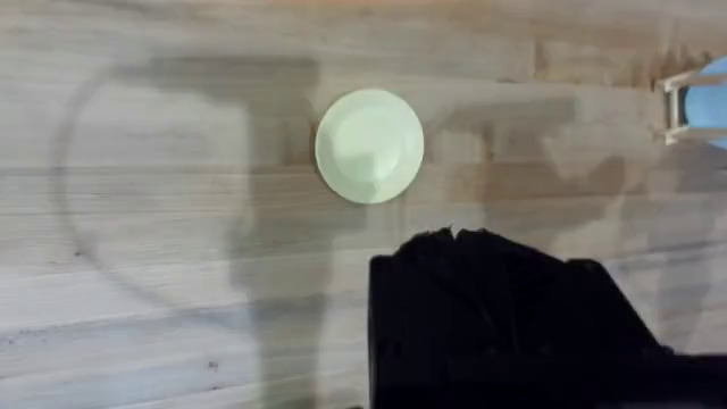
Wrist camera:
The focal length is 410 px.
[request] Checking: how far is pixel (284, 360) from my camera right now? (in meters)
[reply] Roughly 0.439 meters.
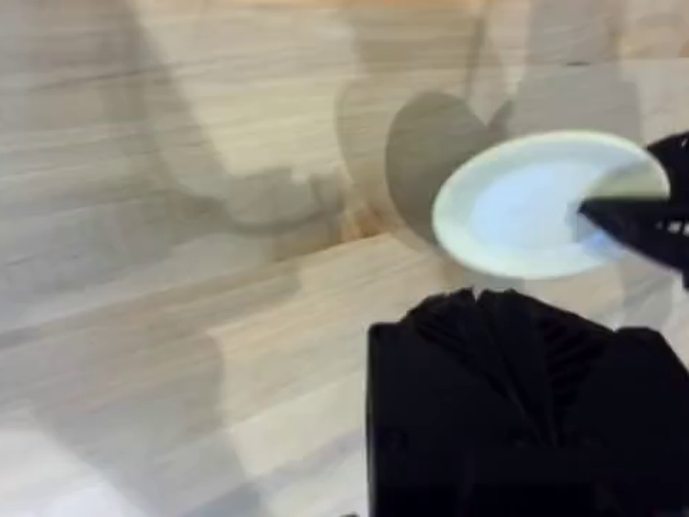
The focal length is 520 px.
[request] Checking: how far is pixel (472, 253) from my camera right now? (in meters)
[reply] Roughly 0.297 meters.
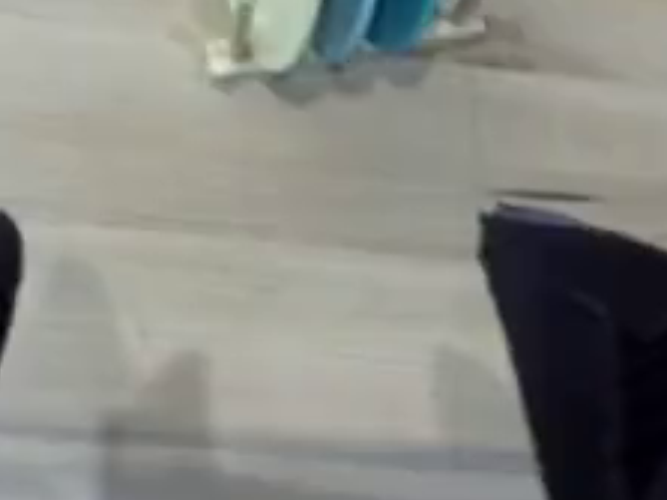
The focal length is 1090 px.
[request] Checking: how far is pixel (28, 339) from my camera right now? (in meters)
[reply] Roughly 0.447 meters.
